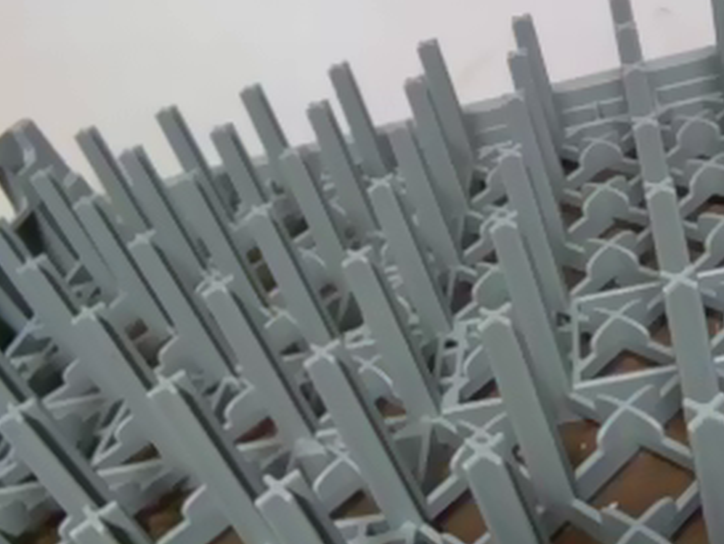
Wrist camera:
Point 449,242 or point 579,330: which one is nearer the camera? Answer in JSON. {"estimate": "point 579,330"}
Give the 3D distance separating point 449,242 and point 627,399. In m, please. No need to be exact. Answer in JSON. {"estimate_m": 0.15}
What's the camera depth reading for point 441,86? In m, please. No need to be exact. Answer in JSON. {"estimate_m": 0.50}
